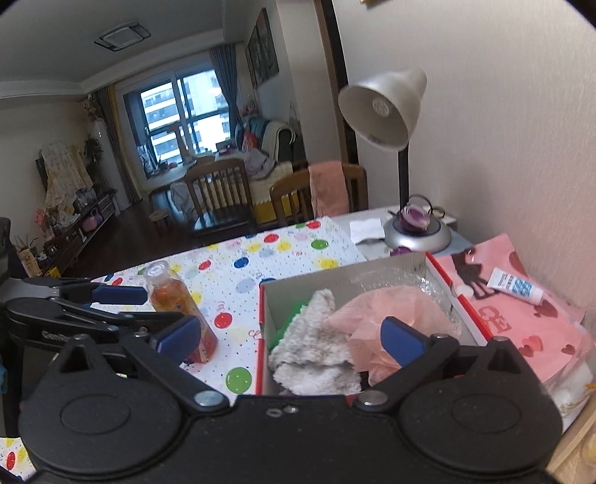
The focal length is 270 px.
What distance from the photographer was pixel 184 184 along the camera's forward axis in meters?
2.598

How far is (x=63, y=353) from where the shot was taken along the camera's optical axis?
0.062 m

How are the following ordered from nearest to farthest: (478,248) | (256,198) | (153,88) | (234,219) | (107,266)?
(478,248), (234,219), (256,198), (107,266), (153,88)

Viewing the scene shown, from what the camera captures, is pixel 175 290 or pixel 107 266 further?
pixel 107 266

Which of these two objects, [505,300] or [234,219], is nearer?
[505,300]

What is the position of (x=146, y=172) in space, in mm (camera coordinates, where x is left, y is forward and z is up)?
(2689, 4487, 1499)

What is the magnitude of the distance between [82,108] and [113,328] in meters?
5.527

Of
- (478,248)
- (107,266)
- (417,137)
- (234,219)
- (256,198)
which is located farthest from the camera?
(107,266)

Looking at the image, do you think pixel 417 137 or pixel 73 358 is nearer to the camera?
pixel 73 358

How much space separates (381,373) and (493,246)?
0.407 metres

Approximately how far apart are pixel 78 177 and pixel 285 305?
4.408m

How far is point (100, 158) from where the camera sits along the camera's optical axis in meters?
3.740

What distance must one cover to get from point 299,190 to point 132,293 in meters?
1.047

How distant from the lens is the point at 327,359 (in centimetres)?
30.5

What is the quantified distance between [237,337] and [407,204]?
0.480 metres

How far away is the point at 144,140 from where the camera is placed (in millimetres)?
4313

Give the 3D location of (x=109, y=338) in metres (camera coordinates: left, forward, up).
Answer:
(0.106, 0.130, -0.049)

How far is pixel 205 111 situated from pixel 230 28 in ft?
5.851

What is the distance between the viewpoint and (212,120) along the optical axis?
4461 mm

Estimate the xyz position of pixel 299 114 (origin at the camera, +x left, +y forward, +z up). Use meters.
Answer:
(-0.060, 1.993, 1.097)

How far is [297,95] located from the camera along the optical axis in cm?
191.6

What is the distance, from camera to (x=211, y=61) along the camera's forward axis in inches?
149.87

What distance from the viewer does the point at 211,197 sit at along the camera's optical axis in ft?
6.558
